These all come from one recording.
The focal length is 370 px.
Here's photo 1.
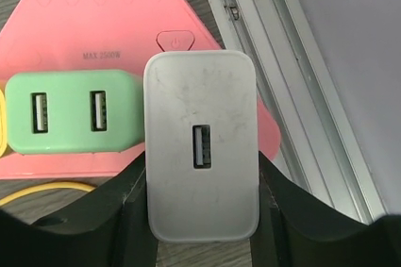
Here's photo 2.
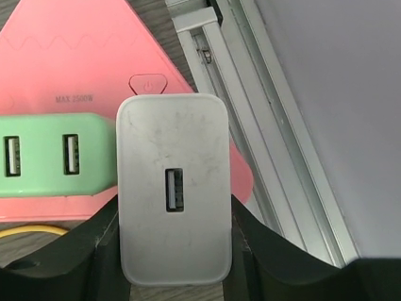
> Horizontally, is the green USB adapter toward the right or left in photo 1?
Left.
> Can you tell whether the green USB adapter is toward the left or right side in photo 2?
Left.
